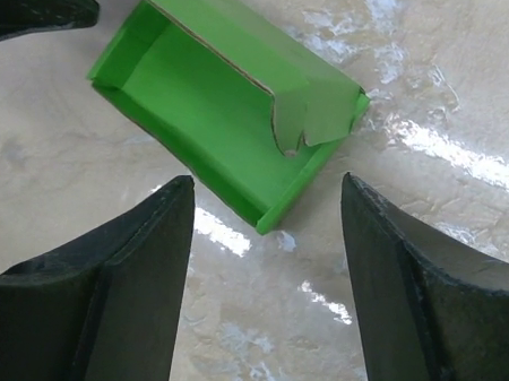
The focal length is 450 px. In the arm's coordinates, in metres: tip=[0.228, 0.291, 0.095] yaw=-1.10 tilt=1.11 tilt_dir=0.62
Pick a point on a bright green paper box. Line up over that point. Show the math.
Bright green paper box: at (244, 105)
Spot straight below the gripper: (311, 200)
Error right in the picture ≈ -0.035 m
Error up in the picture ≈ 0.051 m
Picture right, in the arm's axes = (cos(yaw), sin(yaw)) = (cos(-1.10), sin(-1.10)) = (0.454, -0.891)
Picture up, in the arm's axes = (-sin(yaw), cos(yaw)) = (0.891, 0.454)
Move = error right × picture right + error up × picture up = -0.035 × (0.454, -0.891) + 0.051 × (0.891, 0.454) = (0.030, 0.054) m
Goal = tip + move = (0.228, 0.291) + (0.030, 0.054) = (0.258, 0.345) m
Distance to move = √(0.030² + 0.054²) = 0.062 m
Lined up before moving (within 0.02 m)? 0.062 ≥ 0.02, so no
